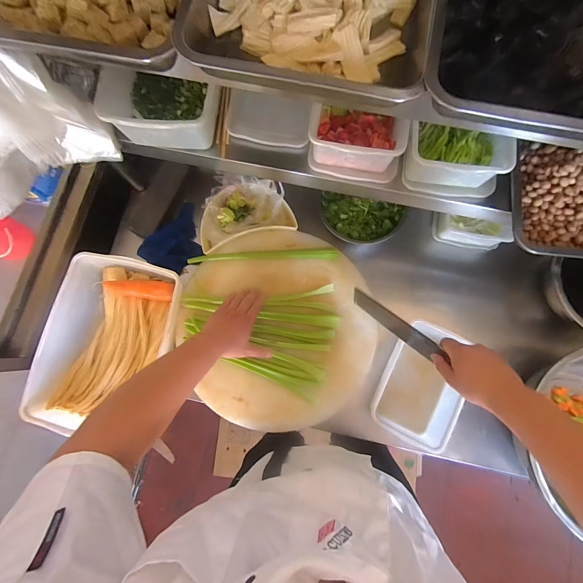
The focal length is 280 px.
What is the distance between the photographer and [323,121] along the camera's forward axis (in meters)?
0.56

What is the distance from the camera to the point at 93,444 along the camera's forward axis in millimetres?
324

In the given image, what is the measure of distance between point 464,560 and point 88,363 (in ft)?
5.89

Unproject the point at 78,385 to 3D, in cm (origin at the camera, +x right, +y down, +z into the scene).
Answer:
(-52.3, 23.1, 69.2)

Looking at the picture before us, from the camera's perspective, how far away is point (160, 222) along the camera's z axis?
746 mm

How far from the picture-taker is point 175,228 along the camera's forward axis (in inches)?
30.19

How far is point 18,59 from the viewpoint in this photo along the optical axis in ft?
1.29

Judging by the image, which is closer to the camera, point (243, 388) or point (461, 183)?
point (461, 183)

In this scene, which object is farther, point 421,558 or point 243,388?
point 243,388

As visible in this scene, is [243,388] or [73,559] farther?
[243,388]

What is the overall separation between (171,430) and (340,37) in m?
1.62

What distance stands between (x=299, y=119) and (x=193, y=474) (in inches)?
60.83

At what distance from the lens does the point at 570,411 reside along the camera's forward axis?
2.204ft

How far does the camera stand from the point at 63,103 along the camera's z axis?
0.46 m

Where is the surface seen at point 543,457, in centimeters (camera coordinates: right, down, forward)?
(31.0, 20.5, 34.7)

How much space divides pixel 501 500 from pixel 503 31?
1781 millimetres

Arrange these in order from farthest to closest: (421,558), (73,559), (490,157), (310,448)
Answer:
(310,448) > (490,157) > (421,558) > (73,559)

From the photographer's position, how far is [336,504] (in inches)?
14.17

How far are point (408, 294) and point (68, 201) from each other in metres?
0.89

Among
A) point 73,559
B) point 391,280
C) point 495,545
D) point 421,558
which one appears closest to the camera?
point 73,559

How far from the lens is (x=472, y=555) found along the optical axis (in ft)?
4.27

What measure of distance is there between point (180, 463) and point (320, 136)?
1542 millimetres

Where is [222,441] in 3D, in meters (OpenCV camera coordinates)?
(-0.348, 0.759, 1.419)
